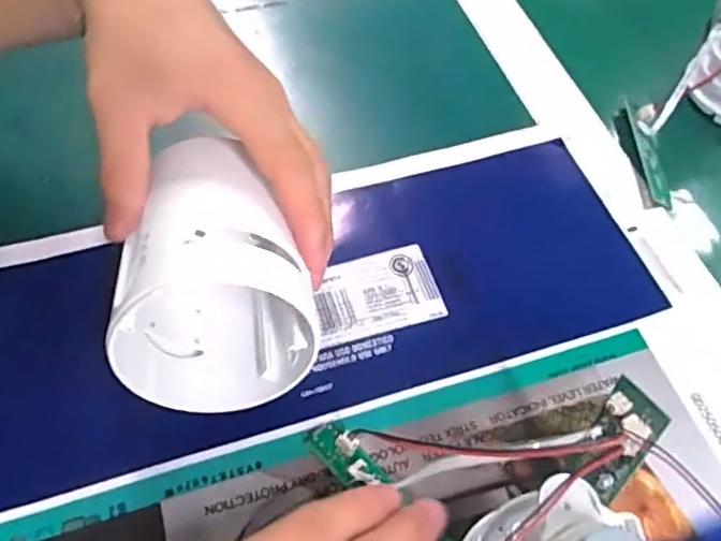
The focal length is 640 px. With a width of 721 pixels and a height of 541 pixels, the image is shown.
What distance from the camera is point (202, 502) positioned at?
0.265 meters

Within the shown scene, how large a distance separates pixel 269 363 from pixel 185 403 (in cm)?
3.8

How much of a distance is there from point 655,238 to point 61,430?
1.004 feet

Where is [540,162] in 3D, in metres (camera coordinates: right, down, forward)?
(0.103, -0.062, 0.364)

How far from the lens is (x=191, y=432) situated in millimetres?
281

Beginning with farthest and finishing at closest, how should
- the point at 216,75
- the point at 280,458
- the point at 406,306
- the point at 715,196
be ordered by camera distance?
the point at 715,196, the point at 406,306, the point at 280,458, the point at 216,75

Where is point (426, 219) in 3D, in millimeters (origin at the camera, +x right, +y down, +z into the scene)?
(36, -28, 348)

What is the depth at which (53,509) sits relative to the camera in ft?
0.859

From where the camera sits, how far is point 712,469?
0.272 meters

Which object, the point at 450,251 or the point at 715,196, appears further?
the point at 715,196

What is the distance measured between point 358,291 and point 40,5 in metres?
0.193

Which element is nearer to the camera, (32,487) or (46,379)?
(32,487)

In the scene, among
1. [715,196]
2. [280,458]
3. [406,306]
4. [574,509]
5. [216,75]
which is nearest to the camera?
[574,509]

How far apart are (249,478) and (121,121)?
0.156m

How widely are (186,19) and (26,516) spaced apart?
0.686 feet

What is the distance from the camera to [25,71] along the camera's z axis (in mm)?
407

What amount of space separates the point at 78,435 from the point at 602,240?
274mm

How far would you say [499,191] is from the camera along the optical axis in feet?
1.158

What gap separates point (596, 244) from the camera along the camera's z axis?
0.336 meters

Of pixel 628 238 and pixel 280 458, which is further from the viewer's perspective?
pixel 628 238

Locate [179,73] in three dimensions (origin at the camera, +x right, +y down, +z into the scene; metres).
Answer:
(-0.070, -0.076, 0.245)

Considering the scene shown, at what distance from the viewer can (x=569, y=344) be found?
12.04 inches

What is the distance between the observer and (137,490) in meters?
0.267
